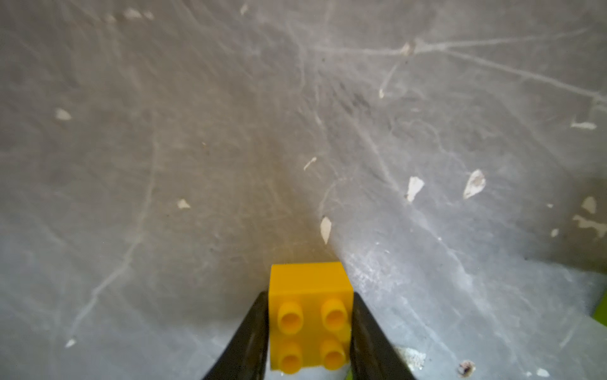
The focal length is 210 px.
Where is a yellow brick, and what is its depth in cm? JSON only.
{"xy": [310, 294], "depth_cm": 8.0}
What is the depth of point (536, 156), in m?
0.099
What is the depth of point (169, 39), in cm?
7.5
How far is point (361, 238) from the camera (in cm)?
9.7
